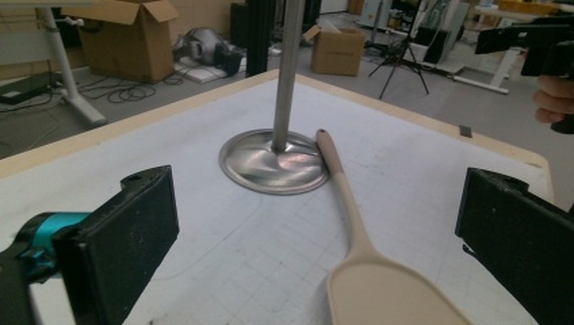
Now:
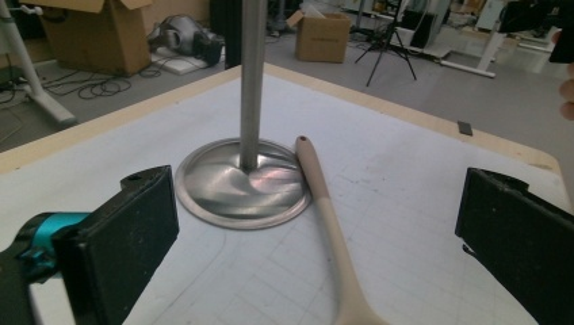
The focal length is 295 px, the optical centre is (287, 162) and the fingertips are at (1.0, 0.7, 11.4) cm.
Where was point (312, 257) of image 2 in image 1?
[329, 216]
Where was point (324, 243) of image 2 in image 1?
[339, 207]
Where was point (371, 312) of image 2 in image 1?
[375, 251]
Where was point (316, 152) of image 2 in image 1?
[333, 141]
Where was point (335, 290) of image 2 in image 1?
[347, 238]
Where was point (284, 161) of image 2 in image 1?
[306, 149]
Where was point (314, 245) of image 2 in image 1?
[331, 208]
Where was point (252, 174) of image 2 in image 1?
[280, 155]
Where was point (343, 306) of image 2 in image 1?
[353, 248]
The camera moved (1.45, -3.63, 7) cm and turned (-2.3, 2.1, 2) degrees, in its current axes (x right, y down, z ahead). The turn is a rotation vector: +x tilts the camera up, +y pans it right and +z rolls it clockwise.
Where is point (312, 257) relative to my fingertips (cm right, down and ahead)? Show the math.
In image 1: (329, 216)
Lens distortion: small
Without the rotation = (329, 216) rotated by (2.3, -2.1, -2) degrees = (319, 202)
Shift in y = 202 - 257 = -55 px
Pixels from centre = 202 - 162 = 40 px
Depth = (focal length · move down - pixels from centre · move ahead) / shift = (295 · (-3.63) - 40 · 7) / (-55) = (-1070.85 - 280) / (-55) = -1350.85 / (-55) = 24.6 cm
Right of the camera = (x - centre x) · depth / focal length = (312 - 287) · 24.6 / 295 = 2.1 cm
Down from the camera = (y - centre y) · depth / focal length = (257 - 162) · 24.6 / 295 = 7.9 cm
From the fingertips = (right, down, depth) - fingertips = (2.1, 7.9, 24.6) - (1.0, 0.7, 11.4) = (1.1, 7.2, 13.2) cm
Between the fingers? no
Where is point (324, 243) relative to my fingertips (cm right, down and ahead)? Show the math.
In image 1: (339, 207)
Lens distortion: small
Without the rotation = (339, 207) rotated by (2.3, -2.1, -2) degrees = (329, 193)
Shift in y = 193 - 243 = -50 px
Pixels from centre = 193 - 162 = 31 px
Depth = (focal length · move down - pixels from centre · move ahead) / shift = (295 · (-3.63) - 31 · 7) / (-50) = (-1070.85 - 217) / (-50) = -1287.85 / (-50) = 25.8 cm
Right of the camera = (x - centre x) · depth / focal length = (324 - 287) · 25.8 / 295 = 3.2 cm
Down from the camera = (y - centre y) · depth / focal length = (243 - 162) · 25.8 / 295 = 7.1 cm
From the fingertips = (right, down, depth) - fingertips = (3.2, 7.1, 25.8) - (1.0, 0.7, 11.4) = (2.2, 6.4, 14.4) cm
Between the fingers? no
